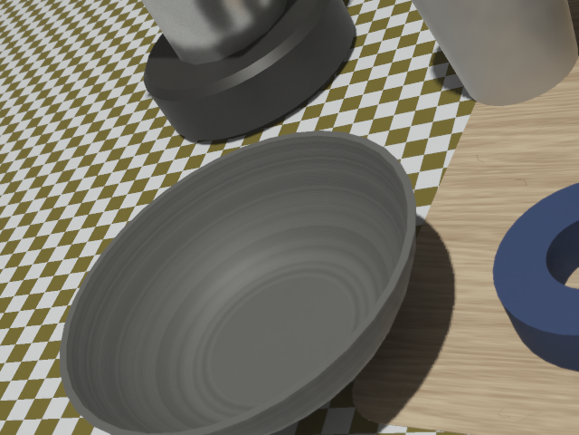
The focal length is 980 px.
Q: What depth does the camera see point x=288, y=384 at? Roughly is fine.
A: 36cm from the camera.
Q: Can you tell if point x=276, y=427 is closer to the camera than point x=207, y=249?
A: Yes
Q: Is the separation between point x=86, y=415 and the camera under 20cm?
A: No
